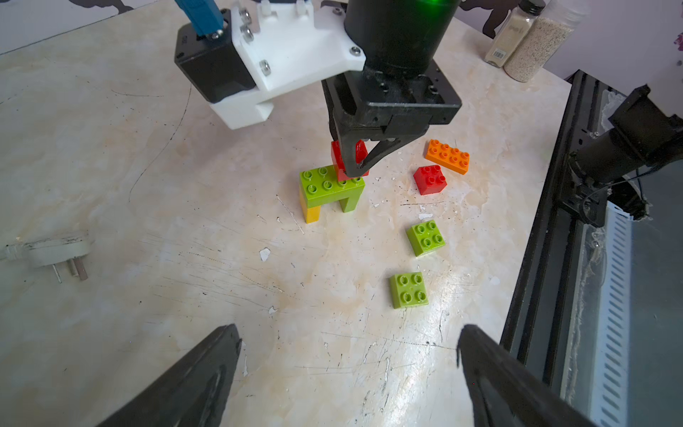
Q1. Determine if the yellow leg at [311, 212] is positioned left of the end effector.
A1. yes

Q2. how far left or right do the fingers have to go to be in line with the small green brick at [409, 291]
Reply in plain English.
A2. 2.7 inches right, approximately.

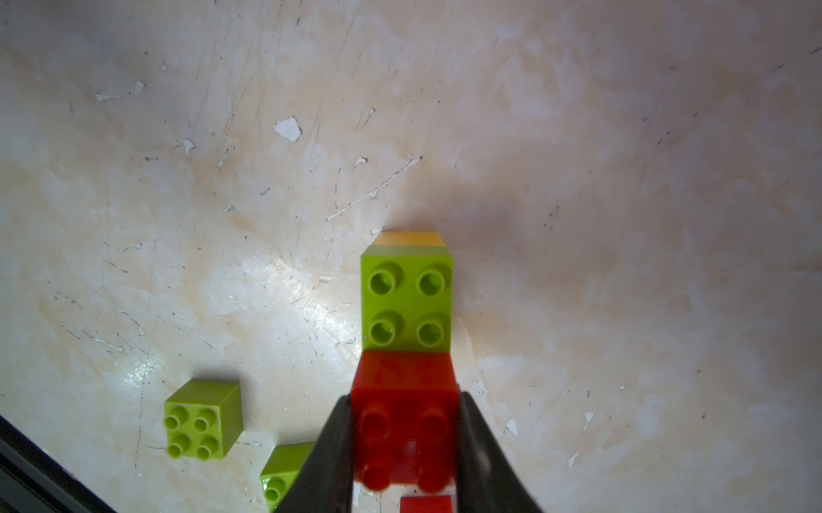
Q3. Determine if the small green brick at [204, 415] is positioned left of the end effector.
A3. yes

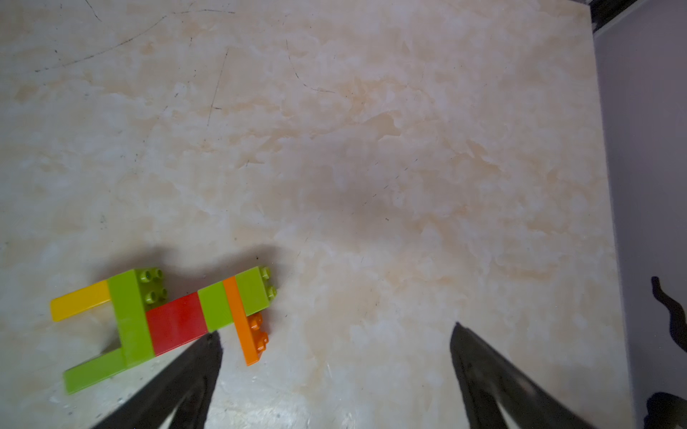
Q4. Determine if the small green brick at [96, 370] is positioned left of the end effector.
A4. yes

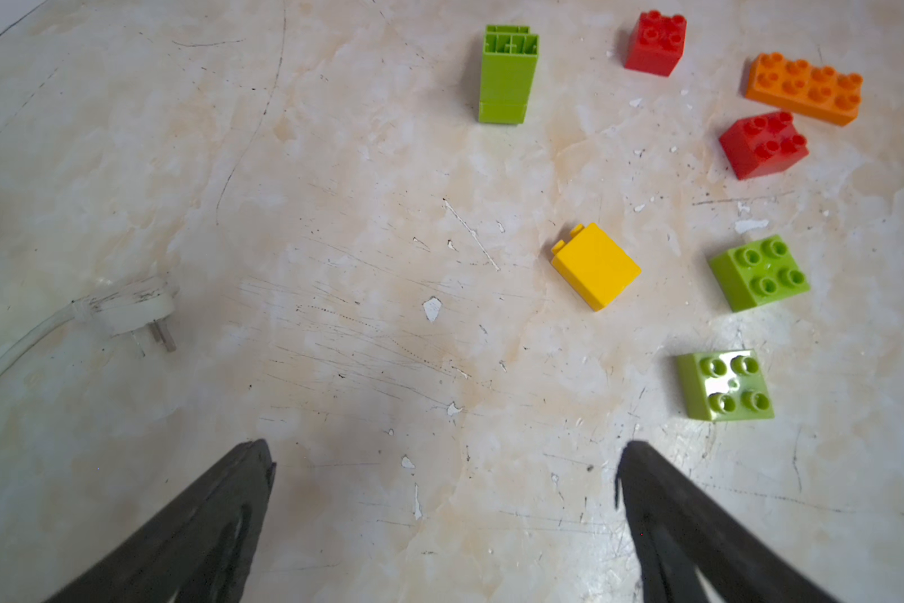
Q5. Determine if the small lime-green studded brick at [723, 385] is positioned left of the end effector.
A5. no

